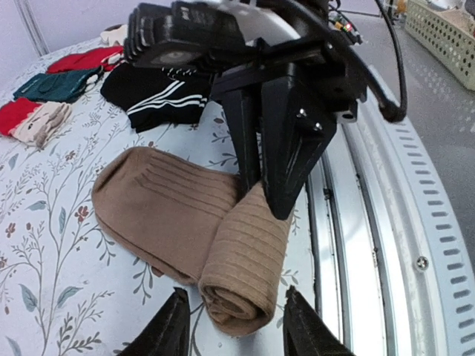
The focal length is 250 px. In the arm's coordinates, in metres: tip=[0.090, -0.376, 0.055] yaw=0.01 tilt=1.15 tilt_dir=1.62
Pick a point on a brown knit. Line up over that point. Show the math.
Brown knit: pixel (162, 204)
Going straight down, the gripper lands at: (238, 309)
Offset right in the image ≈ -0.055 m
Offset up in the image ≈ 0.075 m
Image right, in the arm's axes = (cos(yaw), sin(yaw)) = (cos(0.01), sin(0.01)) = (1.000, 0.010)
Image up, in the arm's axes = (-sin(yaw), cos(yaw)) = (-0.010, 1.000)
Move = offset right × image right + offset up × image up = -0.055 × (1.000, 0.010) + 0.075 × (-0.010, 1.000) = (-0.056, 0.074) m
Goal = tip + move = (0.090, -0.376) + (-0.056, 0.074) = (0.034, -0.302) m
Distance to move = √((-0.056)² + 0.074²) = 0.093 m
Already lined up (within 0.02 m)? 0.093 ≥ 0.02, so no
